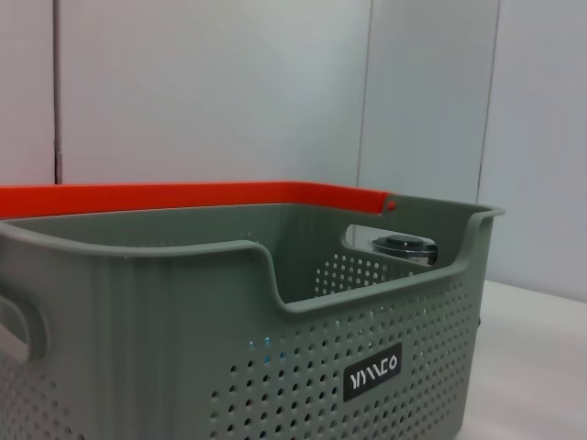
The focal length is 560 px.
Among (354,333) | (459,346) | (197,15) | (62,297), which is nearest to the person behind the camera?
(62,297)

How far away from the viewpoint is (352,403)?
33.6 cm

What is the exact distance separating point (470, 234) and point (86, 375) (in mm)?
276

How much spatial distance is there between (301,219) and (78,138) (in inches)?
9.52

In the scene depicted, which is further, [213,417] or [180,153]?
[180,153]

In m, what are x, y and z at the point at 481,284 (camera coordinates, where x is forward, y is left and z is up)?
(0.451, -0.155, -0.049)

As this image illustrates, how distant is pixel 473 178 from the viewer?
101.2 centimetres

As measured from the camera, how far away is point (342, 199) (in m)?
0.585

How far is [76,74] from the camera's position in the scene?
0.470m

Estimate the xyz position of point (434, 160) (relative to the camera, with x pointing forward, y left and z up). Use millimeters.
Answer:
(903, -236, 102)

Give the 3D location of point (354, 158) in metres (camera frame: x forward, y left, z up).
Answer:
(0.752, -0.090, 0.089)

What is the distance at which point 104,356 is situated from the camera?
9.70 inches

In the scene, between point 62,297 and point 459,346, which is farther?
point 459,346

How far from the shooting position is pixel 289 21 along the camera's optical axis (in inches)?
24.82

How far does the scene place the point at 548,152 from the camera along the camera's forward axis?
3.101 ft

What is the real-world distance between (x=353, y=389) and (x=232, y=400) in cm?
9.0

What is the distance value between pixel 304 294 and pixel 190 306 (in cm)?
37.2

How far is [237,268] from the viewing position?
25.9 centimetres

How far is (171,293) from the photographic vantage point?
241mm

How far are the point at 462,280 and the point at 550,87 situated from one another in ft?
2.154

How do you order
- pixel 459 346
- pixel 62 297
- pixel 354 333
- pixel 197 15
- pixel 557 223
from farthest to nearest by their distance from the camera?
pixel 557 223, pixel 197 15, pixel 459 346, pixel 354 333, pixel 62 297

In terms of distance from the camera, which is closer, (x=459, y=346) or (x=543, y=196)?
(x=459, y=346)

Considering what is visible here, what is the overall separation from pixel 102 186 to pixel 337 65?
360 millimetres
